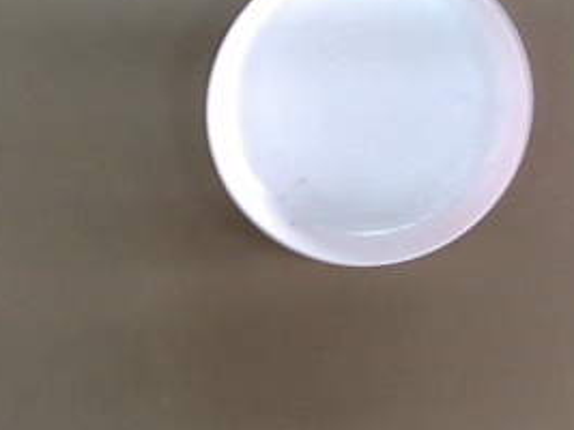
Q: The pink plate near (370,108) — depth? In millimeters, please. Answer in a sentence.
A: The photo places the pink plate near (370,108) at a depth of 489 mm.
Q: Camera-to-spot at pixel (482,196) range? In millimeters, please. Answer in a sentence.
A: Relative to the camera, the spot at pixel (482,196) sits at a depth of 502 mm.
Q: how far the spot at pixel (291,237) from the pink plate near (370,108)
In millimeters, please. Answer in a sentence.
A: Between the spot at pixel (291,237) and the pink plate near (370,108), the distance is 90 mm.
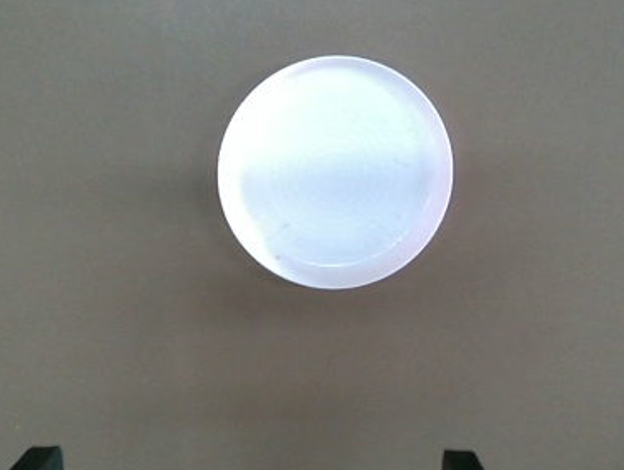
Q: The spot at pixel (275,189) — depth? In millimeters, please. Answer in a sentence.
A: The photo places the spot at pixel (275,189) at a depth of 521 mm.
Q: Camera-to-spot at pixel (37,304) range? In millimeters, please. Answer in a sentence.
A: Relative to the camera, the spot at pixel (37,304) sits at a depth of 541 mm.
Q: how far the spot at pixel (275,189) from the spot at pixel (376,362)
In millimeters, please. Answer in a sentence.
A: Between the spot at pixel (275,189) and the spot at pixel (376,362), the distance is 178 mm.
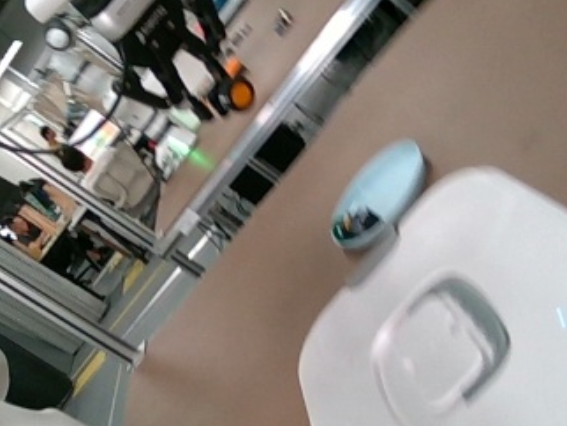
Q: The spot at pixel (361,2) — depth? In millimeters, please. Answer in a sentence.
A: The photo places the spot at pixel (361,2) at a depth of 2020 mm.
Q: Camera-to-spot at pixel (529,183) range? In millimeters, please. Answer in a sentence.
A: Relative to the camera, the spot at pixel (529,183) sits at a depth of 772 mm.
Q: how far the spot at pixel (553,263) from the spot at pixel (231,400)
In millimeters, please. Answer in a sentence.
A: Between the spot at pixel (553,263) and the spot at pixel (231,400), the distance is 718 mm.
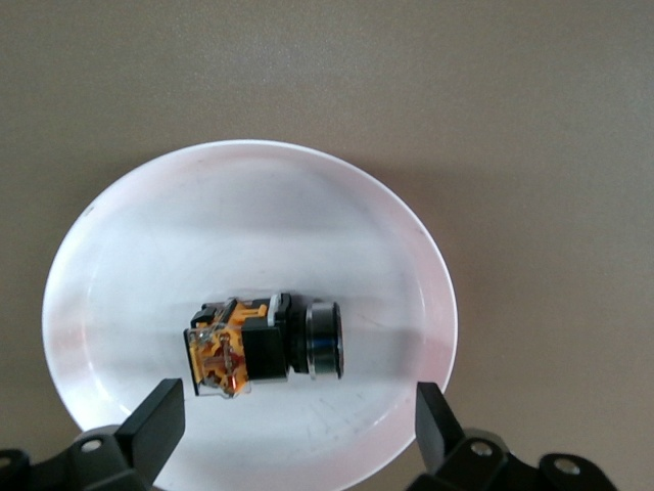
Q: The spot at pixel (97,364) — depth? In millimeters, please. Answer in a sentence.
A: The photo places the spot at pixel (97,364) at a depth of 186 mm.
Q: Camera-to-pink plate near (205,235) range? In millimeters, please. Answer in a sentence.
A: Relative to the camera, the pink plate near (205,235) sits at a depth of 179 mm.
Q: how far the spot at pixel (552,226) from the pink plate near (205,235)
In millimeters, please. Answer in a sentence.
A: Between the spot at pixel (552,226) and the pink plate near (205,235), the distance is 166 mm.
